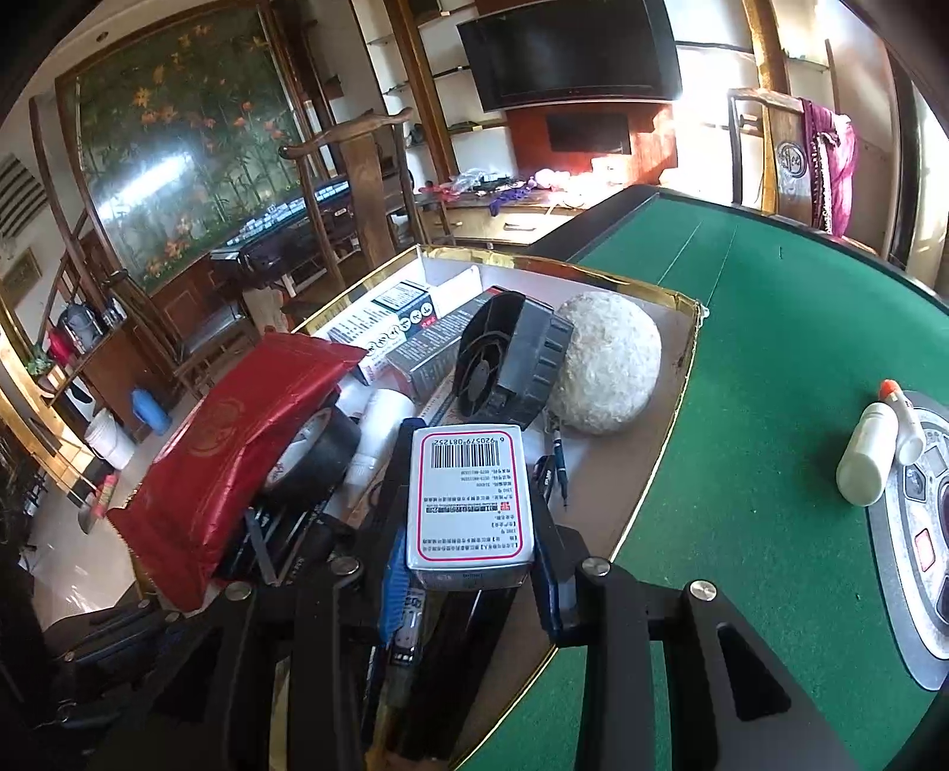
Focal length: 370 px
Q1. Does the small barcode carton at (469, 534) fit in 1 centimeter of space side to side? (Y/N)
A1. N.

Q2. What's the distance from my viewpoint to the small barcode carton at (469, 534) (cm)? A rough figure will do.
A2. 9

